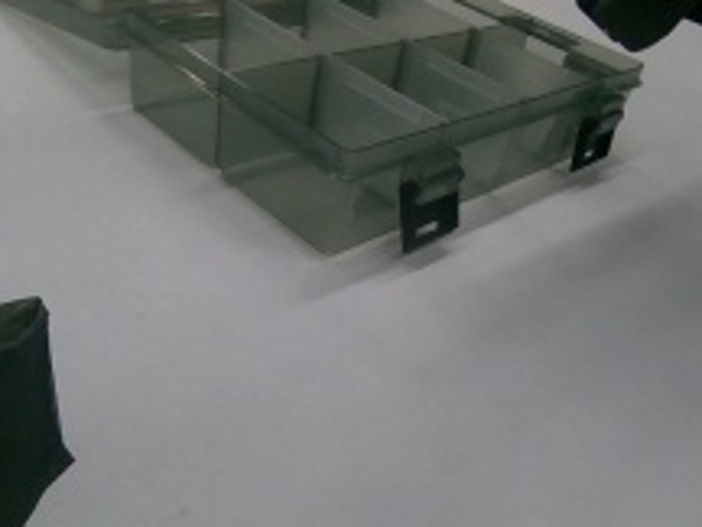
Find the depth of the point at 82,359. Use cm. That's 18.9 centimetres.
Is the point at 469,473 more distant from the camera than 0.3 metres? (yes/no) No.
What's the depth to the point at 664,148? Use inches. Its depth is about 14.8 inches.
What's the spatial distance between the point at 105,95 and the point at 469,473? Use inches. About 8.9 inches, straight-line.
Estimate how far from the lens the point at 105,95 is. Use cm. 30.8 centimetres.
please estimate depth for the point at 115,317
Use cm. 20.4 centimetres, roughly.
